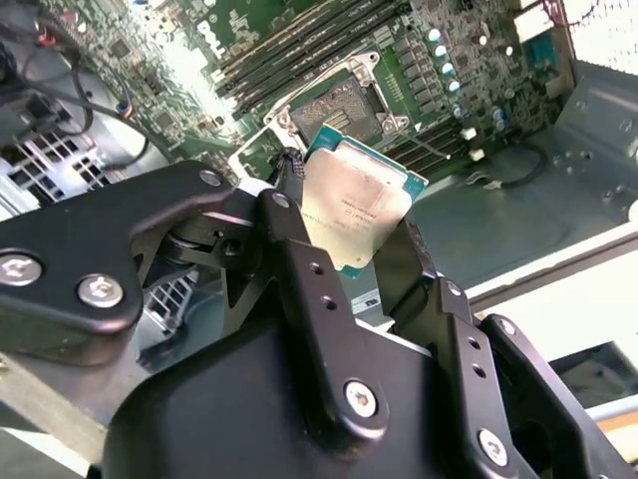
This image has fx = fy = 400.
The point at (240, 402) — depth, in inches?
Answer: 2.4 in.
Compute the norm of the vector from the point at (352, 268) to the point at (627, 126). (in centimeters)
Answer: They're about 17.2 cm apart.
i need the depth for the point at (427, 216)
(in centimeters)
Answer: Depth: 32.7 cm.
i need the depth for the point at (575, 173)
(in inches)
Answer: The point at (575, 173) sits about 10.3 in away.
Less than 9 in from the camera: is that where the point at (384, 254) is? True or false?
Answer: true
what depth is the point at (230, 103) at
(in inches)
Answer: Depth: 11.8 in.
